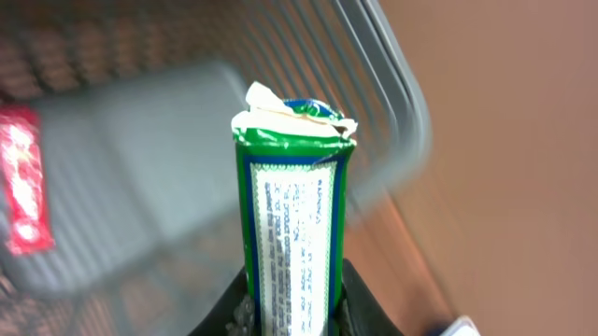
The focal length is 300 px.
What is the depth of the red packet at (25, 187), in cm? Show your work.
Real span ≈ 16.4 cm
Opposite edges: (19, 105), (31, 252)
Span in pixels = √((31 − 19)² + (252 − 105)²) = 147 px
Depth = focal length × real span / span in pixels = 300 × 16.4 / 147 = 33.5 cm
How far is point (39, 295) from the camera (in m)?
0.32
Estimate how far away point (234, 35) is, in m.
0.44
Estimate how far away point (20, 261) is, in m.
0.31
